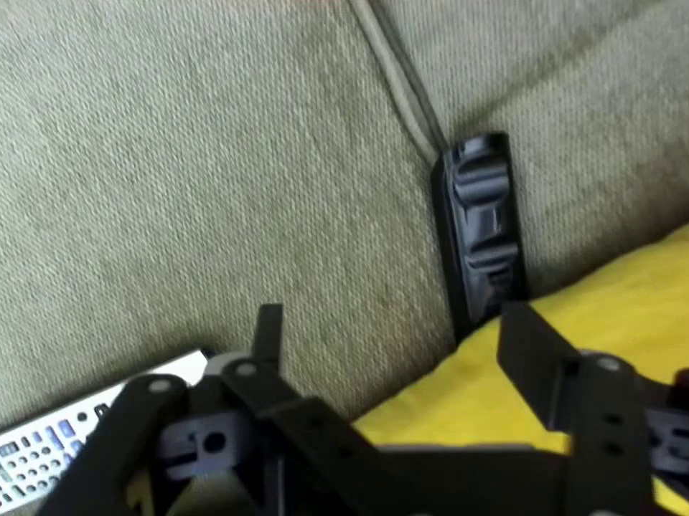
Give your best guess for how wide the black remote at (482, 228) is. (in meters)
I'd estimate 0.042 meters.
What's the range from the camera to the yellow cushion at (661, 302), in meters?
Its depth is about 0.252 meters.
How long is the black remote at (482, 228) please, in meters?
It comes to about 0.103 meters.
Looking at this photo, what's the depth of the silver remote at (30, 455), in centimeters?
Close to 33.3 centimeters.
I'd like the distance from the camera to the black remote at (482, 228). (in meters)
It's 0.291 meters away.
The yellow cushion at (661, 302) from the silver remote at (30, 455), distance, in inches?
My estimate is 14.4 inches.
